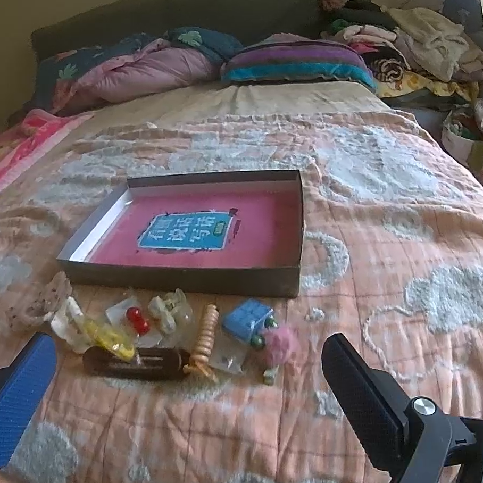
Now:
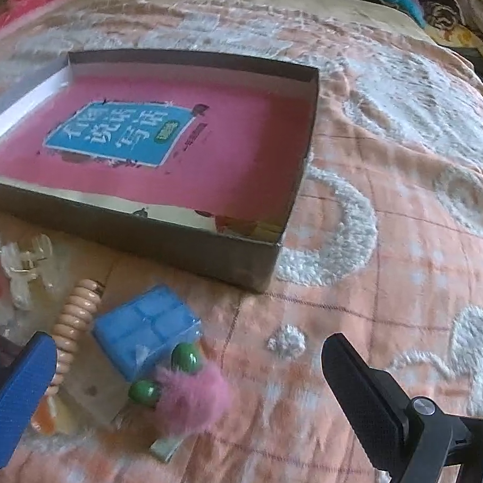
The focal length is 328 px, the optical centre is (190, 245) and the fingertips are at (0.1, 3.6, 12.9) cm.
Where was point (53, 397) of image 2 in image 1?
[204, 369]
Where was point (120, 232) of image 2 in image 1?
[216, 279]
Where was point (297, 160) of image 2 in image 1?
[297, 230]
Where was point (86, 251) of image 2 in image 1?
[197, 297]
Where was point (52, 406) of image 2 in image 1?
[207, 368]
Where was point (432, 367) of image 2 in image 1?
[396, 311]
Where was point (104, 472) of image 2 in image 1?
[242, 397]
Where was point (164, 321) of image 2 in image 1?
[256, 311]
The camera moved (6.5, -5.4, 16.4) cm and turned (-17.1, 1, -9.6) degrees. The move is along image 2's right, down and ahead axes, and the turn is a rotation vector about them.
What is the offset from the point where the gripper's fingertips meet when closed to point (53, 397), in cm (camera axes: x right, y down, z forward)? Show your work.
Match in image 1: (204, 369)
Lens distortion: too large to triangulate
Depth: about 13.8 cm
Right of the camera: about -6.7 cm
Down from the camera: about 7.5 cm
From the fingertips = (right, down, depth) - fingertips = (-6.7, 7.5, 13.8) - (0.1, 3.6, 12.9) = (-6.8, 3.9, 0.9) cm
Between the fingers? no
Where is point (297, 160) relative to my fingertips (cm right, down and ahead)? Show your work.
Match in image 1: (297, 230)
Lens distortion: too large to triangulate
Depth: about 22.8 cm
Right of the camera: about 7.9 cm
Down from the camera: about -6.3 cm
From the fingertips = (right, down, depth) - fingertips = (7.9, -6.3, 22.8) - (0.1, 3.6, 12.9) = (7.8, -9.9, 9.9) cm
Between the fingers? no
